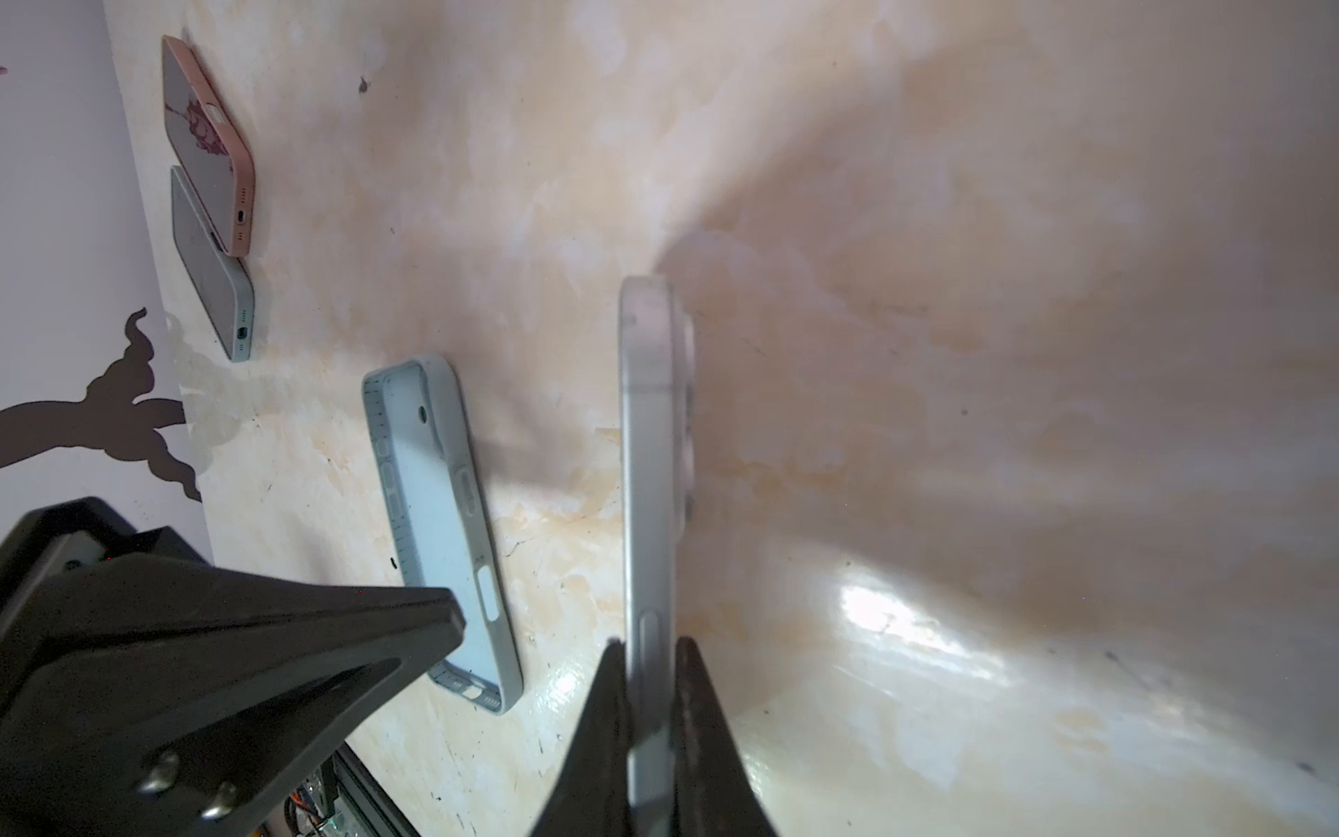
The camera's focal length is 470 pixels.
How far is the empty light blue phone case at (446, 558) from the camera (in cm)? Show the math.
Physical span ~ 15.5 cm
Edges: (404, 362), (479, 707)
Span in the image = sqrt((479 - 404)**2 + (707 - 362)**2) = 353 px
Distance = focal length * physical span / span in the image = 470 * 15.5 / 353 = 20.6 cm
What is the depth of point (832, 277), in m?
0.103
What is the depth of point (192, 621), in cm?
11.0
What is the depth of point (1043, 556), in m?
0.088
